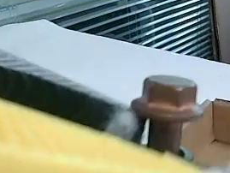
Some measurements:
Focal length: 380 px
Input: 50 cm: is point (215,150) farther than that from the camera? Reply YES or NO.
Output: NO
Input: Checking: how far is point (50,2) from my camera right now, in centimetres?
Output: 96.6
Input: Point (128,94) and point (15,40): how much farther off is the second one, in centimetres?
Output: 23.5
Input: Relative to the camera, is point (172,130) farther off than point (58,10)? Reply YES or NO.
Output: NO
